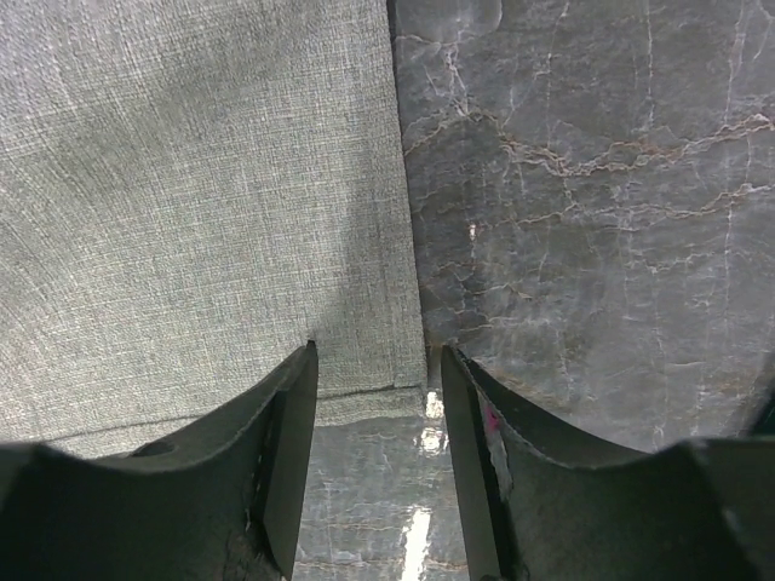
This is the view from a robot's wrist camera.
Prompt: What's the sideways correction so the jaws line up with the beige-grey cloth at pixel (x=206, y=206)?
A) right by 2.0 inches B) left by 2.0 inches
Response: B

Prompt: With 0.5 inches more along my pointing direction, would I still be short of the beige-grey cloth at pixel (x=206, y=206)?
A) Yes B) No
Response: A

